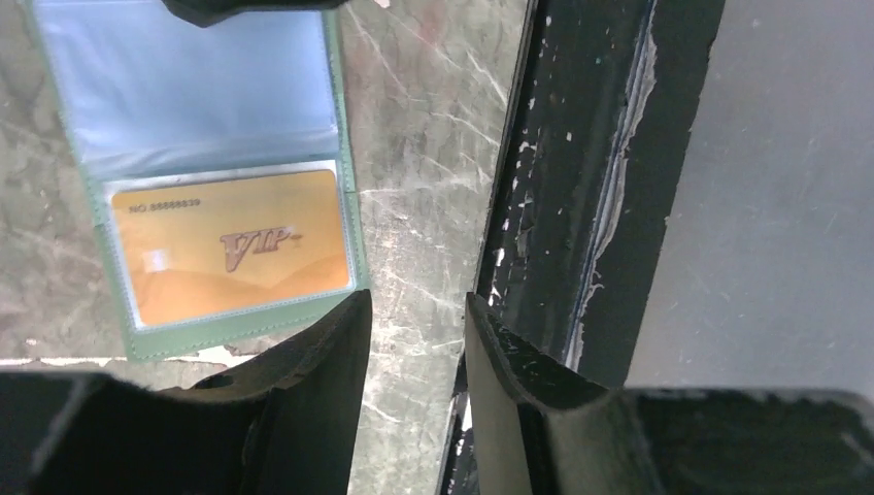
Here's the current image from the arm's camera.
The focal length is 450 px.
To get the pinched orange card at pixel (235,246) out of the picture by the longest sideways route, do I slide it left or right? Right
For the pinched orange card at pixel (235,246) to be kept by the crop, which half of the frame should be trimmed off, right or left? Right
